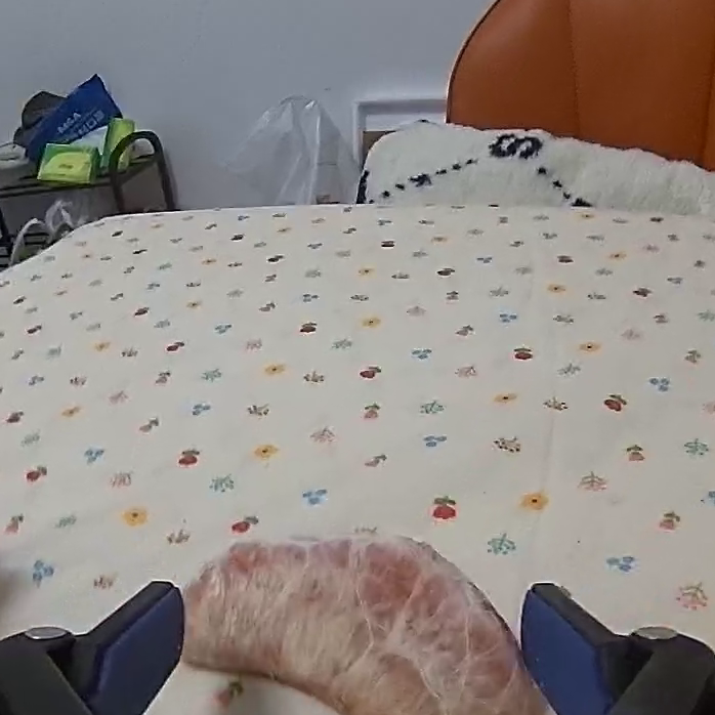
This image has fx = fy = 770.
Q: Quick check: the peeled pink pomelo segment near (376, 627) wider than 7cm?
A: No.
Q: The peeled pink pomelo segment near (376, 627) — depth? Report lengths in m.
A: 0.166m.
